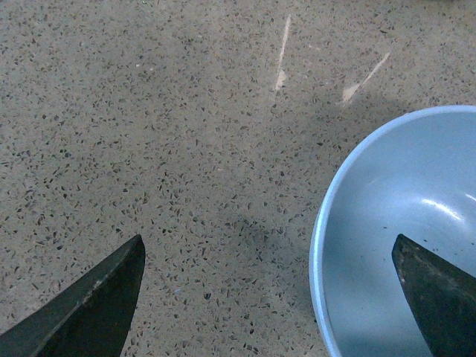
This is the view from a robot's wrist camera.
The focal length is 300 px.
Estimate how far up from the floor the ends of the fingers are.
The fingertips are 53 millimeters off the floor.
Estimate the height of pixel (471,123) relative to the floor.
Pixel (471,123) is 54 millimeters above the floor.
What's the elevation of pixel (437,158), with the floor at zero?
Measured up from the floor, pixel (437,158) is at 29 millimeters.
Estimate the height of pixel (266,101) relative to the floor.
Pixel (266,101) is 0 millimeters above the floor.
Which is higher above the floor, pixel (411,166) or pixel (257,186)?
Of pixel (411,166) and pixel (257,186), pixel (411,166) is higher.
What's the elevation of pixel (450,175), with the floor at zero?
Pixel (450,175) is 19 millimeters above the floor.
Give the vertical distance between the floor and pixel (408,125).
Relative to the floor, the height of pixel (408,125) is 57 millimeters.
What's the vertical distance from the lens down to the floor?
The lens's height over the floor is 156 millimeters.
